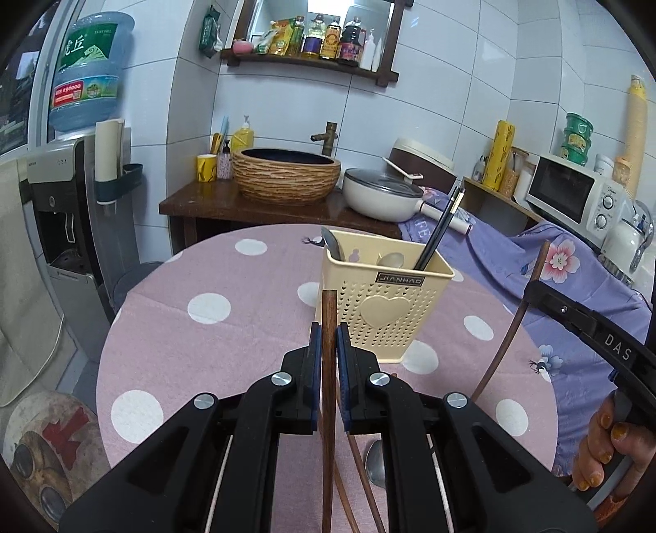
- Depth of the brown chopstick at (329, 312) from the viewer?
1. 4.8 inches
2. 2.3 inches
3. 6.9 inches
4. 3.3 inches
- 1
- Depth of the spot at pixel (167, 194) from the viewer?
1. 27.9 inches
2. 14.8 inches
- 1
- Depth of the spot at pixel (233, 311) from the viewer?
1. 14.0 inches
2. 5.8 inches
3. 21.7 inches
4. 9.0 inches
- 1
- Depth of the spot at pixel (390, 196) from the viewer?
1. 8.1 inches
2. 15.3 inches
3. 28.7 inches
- 3
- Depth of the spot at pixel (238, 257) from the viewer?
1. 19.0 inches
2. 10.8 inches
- 1
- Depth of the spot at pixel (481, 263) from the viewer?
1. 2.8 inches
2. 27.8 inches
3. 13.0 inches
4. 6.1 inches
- 2
